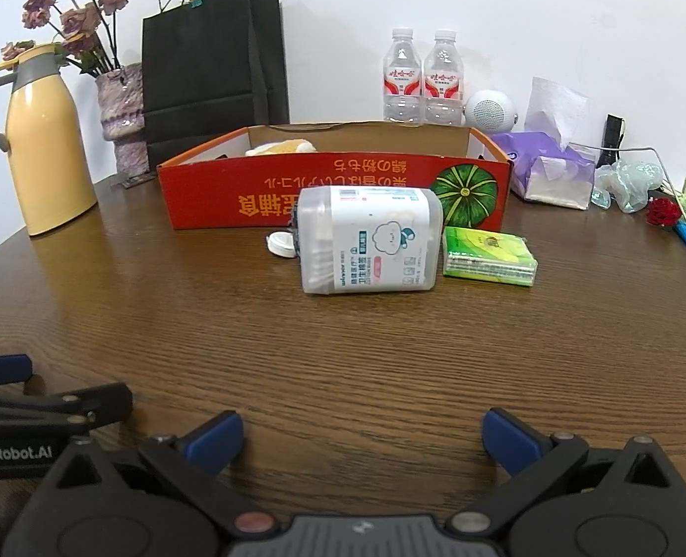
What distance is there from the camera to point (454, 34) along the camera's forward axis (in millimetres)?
463

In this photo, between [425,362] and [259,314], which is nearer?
[425,362]

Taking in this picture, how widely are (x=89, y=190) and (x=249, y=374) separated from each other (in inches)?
20.72

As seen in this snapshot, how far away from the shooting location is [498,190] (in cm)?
28.2

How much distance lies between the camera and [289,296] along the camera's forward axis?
0.237 m

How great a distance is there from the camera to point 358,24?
0.518 meters

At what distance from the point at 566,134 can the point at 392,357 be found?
36.0cm

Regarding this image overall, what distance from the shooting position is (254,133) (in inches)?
20.01

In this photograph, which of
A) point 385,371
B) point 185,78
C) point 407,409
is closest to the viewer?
point 407,409

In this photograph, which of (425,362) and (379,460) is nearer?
(379,460)

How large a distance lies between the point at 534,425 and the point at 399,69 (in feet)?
1.742

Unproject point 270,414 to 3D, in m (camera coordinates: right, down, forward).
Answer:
(-0.033, 0.060, 0.156)

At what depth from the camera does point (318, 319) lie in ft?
0.704

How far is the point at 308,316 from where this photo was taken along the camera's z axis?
0.218m

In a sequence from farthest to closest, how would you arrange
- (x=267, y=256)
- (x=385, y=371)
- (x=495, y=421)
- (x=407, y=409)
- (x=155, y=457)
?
(x=267, y=256), (x=385, y=371), (x=407, y=409), (x=495, y=421), (x=155, y=457)

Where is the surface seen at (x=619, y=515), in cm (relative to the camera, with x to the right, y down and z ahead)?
(4.9, 4.0, 4.1)

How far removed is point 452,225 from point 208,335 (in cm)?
21.4

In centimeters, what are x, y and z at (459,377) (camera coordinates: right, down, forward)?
(5.7, 4.8, 17.0)

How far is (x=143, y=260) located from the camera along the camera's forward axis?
0.304 meters

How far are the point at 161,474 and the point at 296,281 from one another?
192 mm

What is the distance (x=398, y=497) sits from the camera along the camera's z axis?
0.118 meters

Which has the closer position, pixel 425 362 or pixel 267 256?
pixel 425 362

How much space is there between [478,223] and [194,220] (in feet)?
0.878
